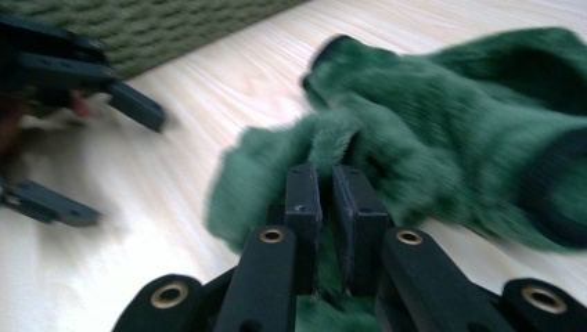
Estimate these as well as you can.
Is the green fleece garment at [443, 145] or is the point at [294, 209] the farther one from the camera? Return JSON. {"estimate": "green fleece garment at [443, 145]"}
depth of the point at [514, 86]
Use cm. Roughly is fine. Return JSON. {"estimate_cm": 20}
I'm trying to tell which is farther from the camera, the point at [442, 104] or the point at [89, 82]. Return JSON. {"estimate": "point at [89, 82]"}
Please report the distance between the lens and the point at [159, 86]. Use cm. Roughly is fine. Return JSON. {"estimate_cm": 27}
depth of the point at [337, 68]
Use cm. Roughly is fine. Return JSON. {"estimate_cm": 20}
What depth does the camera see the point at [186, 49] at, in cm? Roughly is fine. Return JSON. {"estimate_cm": 29}
